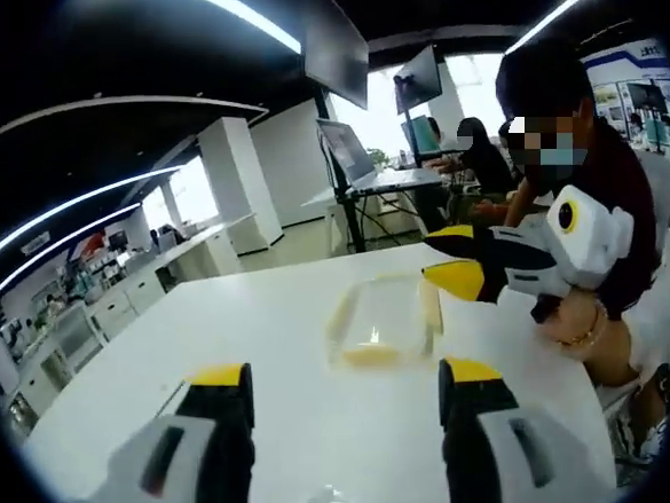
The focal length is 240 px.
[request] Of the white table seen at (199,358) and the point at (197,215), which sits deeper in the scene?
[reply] the point at (197,215)
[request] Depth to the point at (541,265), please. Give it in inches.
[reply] 6.0 in
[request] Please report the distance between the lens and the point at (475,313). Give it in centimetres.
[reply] 28.7 cm
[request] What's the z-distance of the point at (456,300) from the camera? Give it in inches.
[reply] 13.0 in
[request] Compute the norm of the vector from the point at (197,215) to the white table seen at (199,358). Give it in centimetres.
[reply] 585.0 cm
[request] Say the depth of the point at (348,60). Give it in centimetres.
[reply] 65.5 cm
